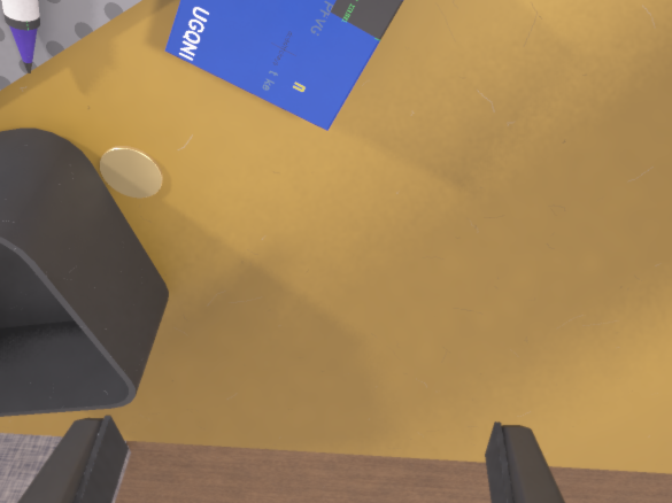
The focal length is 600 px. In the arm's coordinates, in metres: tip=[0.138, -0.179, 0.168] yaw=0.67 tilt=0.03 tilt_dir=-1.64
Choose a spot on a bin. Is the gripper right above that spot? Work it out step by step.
Bin: pixel (75, 258)
Going straight down, the gripper lands at: (343, 93)
Error right in the picture ≈ -0.103 m
Error up in the picture ≈ -0.047 m
Picture right, in the arm's axes = (cos(yaw), sin(yaw)) = (cos(0.67), sin(0.67)) = (0.784, 0.621)
Picture up, in the arm's axes = (-sin(yaw), cos(yaw)) = (-0.621, 0.784)
Move = error right * picture right + error up * picture up = -0.103 * (0.784, 0.621) + (-0.047) * (-0.621, 0.784) = (-0.052, -0.101) m
Target = tip + move = (0.138, -0.179) + (-0.052, -0.101) = (0.086, -0.280) m
Distance to move = sqrt((-0.052)^2 + (-0.101)^2) = 0.114 m
Lined up (within 0.02 m)? 0.114 >= 0.02, so no
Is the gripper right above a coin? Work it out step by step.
Coin: pixel (131, 171)
Going straight down, the gripper lands at: (343, 93)
Error right in the picture ≈ -0.090 m
Error up in the picture ≈ -0.037 m
Picture right, in the arm's axes = (cos(yaw), sin(yaw)) = (cos(0.67), sin(0.67)) = (0.784, 0.621)
Picture up, in the arm's axes = (-sin(yaw), cos(yaw)) = (-0.621, 0.784)
Move = error right * picture right + error up * picture up = -0.090 * (0.784, 0.621) + (-0.037) * (-0.621, 0.784) = (-0.048, -0.085) m
Target = tip + move = (0.138, -0.179) + (-0.048, -0.085) = (0.090, -0.264) m
Distance to move = sqrt((-0.048)^2 + (-0.085)^2) = 0.098 m
Lined up (within 0.02 m)? 0.098 >= 0.02, so no
